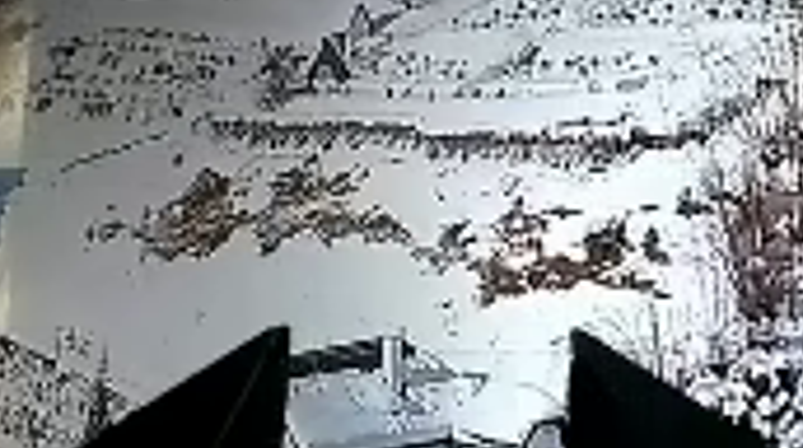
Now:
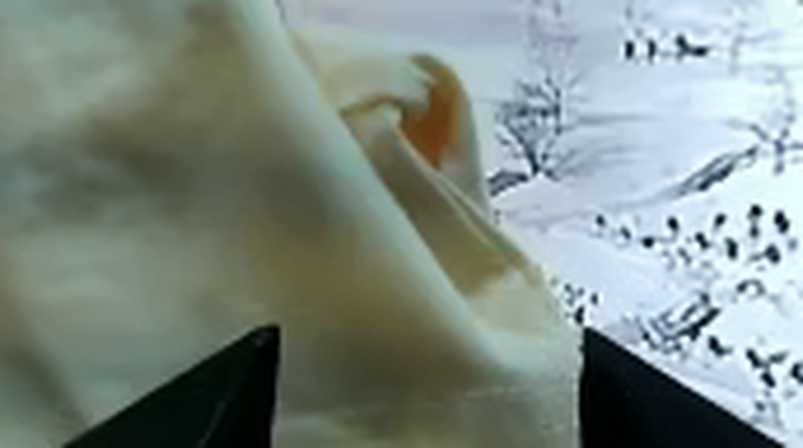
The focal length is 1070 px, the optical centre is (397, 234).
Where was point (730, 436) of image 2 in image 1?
on the gripper
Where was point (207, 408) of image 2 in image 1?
on the gripper
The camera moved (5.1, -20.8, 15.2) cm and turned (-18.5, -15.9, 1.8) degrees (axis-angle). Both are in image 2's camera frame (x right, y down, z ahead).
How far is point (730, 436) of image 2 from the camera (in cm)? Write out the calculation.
Match in image 1: it moves with the camera, so can't triangulate
Depth by eye ≈ 12.6 cm
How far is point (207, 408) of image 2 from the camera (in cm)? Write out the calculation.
Match in image 1: it moves with the camera, so can't triangulate
Depth by eye ≈ 13.4 cm
